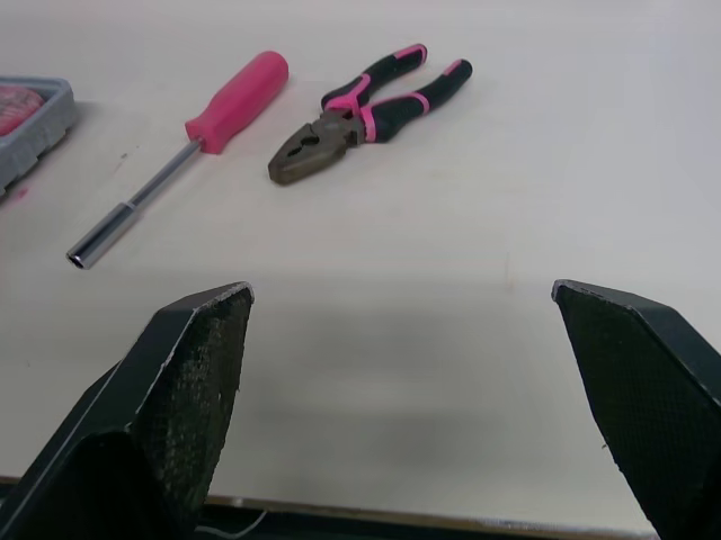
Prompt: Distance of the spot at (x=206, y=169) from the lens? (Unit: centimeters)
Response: Roughly 22.3cm from the viewpoint.

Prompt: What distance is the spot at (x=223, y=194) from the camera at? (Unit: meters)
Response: 0.210m.

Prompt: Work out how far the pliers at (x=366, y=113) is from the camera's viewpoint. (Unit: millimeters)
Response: Depth: 240mm.

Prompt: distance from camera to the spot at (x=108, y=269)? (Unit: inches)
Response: 7.0in from the camera.

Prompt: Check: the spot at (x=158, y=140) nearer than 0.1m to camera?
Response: no

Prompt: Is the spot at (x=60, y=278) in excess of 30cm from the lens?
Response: no

